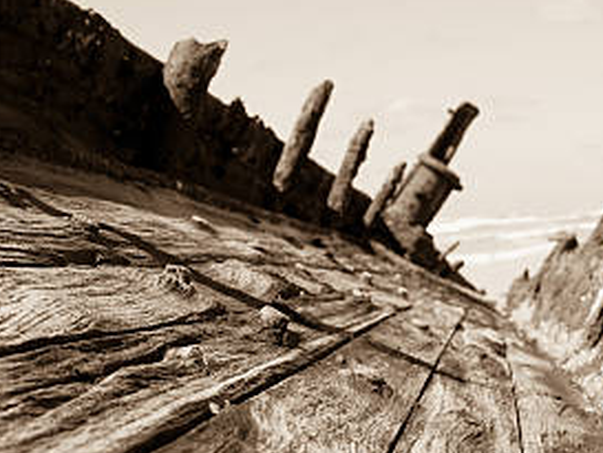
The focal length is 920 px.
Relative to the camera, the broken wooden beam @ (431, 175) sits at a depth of 397.1 centimeters.
